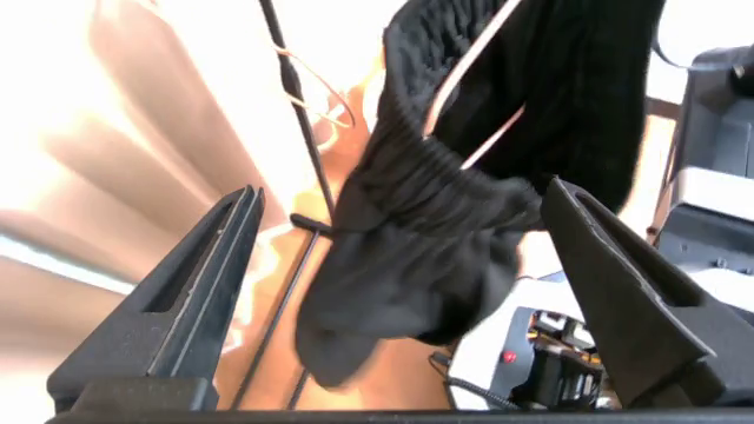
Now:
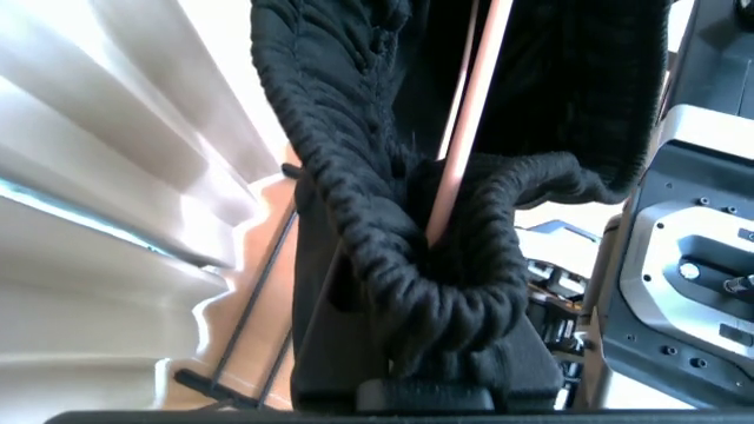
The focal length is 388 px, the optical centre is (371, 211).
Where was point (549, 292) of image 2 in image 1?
[564, 344]
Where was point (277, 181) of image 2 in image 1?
[285, 232]
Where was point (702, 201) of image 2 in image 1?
[719, 263]
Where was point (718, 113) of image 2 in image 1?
[725, 175]
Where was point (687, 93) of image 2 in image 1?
[693, 155]
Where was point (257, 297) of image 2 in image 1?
[264, 350]
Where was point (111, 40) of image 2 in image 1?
[135, 107]
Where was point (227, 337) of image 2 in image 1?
[233, 393]
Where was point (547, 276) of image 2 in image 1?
[560, 327]
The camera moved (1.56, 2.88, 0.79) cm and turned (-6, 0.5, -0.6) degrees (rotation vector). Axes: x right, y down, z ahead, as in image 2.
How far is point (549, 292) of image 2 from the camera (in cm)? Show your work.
Match in image 1: (564, 344)
Lens distortion: small
With the camera's turn undone = (564, 344) rotated by (6, -0.5, 0.6) degrees = (553, 301)
Parallax in y = 301 - 292 = 9 px, too small to triangulate
Depth ≈ 110.2 cm
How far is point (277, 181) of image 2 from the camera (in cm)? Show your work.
Match in image 1: (285, 232)
Lens distortion: small
With the camera's turn undone = (285, 232) rotated by (6, -0.5, 0.6) degrees = (281, 190)
Parallax in y = 190 - 181 = 9 px, too small to triangulate
Depth ≈ 142.4 cm
